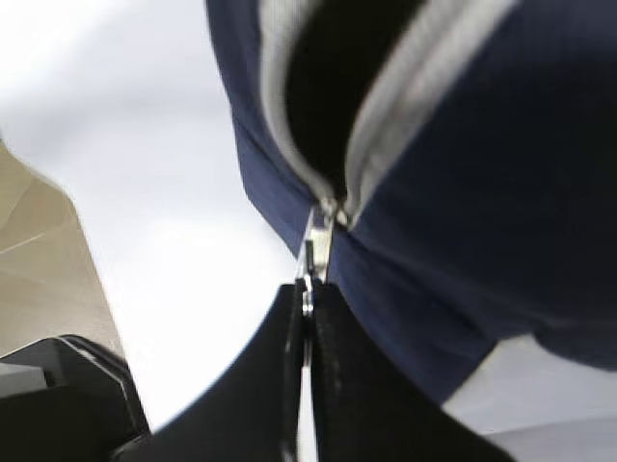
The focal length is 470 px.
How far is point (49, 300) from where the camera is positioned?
1.048 metres

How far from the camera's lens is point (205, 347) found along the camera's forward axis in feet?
0.754

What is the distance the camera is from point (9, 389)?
86.1 centimetres

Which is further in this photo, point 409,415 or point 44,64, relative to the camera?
point 44,64

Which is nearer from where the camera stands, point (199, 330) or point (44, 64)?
point (199, 330)

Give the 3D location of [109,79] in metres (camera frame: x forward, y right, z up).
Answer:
(0.295, -0.125, 0.083)

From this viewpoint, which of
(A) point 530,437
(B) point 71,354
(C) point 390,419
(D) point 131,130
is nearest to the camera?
(C) point 390,419

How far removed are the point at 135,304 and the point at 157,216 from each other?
1.91 inches

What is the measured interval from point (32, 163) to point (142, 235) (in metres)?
0.081

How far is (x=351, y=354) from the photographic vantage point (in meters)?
0.083

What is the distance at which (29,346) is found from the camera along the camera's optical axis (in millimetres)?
909

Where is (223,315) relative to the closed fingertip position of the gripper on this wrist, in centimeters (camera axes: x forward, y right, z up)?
(11.5, -4.3, -2.6)

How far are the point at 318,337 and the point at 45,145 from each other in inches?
9.79

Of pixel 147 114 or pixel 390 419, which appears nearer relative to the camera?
pixel 390 419

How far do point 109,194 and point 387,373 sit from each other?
0.738 ft

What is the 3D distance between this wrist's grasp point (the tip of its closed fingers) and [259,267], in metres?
0.128

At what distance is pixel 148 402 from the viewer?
22.0 cm

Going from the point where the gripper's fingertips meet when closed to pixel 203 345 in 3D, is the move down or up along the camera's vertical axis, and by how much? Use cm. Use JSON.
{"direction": "down", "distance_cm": 3.9}

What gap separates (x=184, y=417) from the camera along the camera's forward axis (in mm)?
66

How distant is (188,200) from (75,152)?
0.242ft

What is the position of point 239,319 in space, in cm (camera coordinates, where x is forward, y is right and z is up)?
(23.6, -3.5, -5.3)

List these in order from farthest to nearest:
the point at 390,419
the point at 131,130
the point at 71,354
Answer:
the point at 71,354 → the point at 131,130 → the point at 390,419

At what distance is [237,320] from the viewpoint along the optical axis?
0.235 metres

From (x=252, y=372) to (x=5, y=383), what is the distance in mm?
997

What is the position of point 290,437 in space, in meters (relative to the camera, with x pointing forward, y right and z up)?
(0.061, -0.003, -0.029)

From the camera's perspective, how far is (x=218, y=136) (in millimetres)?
279

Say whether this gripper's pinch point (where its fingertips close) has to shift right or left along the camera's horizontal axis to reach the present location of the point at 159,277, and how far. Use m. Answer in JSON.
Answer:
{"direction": "left", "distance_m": 0.076}
